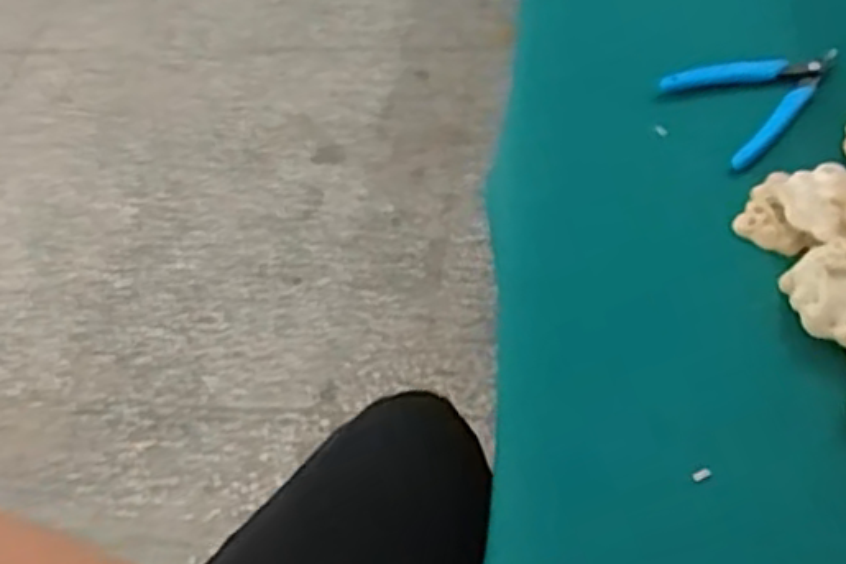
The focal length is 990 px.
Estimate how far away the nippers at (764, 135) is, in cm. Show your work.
Opposite edges: (729, 160), (837, 53)
Actual span ~ 10.4 cm
Apparent span = sqrt((837 - 729)**2 + (160 - 53)**2) = 152 px
Distance = focal length * actual span / apparent span = 990 * 10.4 / 152 = 67.7 cm
